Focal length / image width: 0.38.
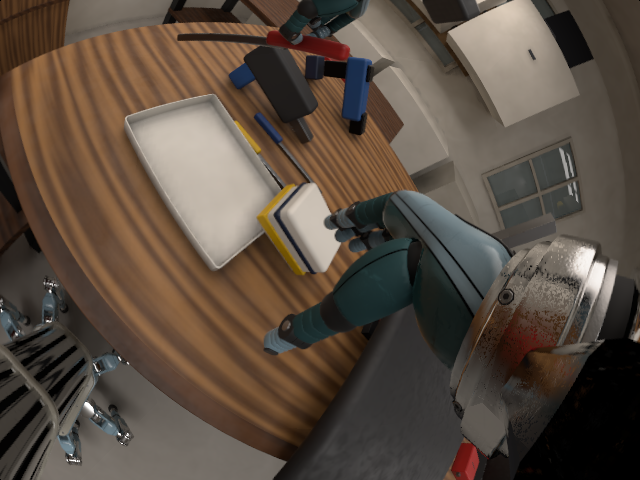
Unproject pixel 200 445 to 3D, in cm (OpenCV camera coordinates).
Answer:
(-60.1, 103.4, 78.8)

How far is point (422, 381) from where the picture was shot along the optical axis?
42.1cm

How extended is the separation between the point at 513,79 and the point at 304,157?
219.7 cm

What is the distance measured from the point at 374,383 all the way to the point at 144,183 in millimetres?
484

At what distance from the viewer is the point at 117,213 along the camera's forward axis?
10.09 inches

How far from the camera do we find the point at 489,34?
1.124 meters

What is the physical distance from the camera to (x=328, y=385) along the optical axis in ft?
1.379

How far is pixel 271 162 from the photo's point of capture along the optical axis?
0.492 metres

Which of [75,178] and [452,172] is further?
[452,172]

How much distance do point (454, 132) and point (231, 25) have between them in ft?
8.848

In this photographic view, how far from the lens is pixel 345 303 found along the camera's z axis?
0.286 ft

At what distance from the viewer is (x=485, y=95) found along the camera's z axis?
5.419 feet

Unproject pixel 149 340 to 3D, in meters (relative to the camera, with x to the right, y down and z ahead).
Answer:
(-0.227, 0.134, 0.245)

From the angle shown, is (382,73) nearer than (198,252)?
No

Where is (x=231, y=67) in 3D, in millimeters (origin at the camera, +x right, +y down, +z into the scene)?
(-231, -451, 486)

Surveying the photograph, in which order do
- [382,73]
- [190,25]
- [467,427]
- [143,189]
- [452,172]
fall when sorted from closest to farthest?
[467,427] → [143,189] → [190,25] → [382,73] → [452,172]

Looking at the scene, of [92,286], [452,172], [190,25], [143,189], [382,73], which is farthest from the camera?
[452,172]

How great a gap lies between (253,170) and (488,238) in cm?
44.9

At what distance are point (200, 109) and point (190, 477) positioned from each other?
1551 millimetres

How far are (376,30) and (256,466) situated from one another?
157.67 inches

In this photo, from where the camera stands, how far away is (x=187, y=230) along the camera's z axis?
0.309m

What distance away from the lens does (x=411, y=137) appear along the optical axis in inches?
79.23

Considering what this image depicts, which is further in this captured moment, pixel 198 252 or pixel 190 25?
pixel 190 25
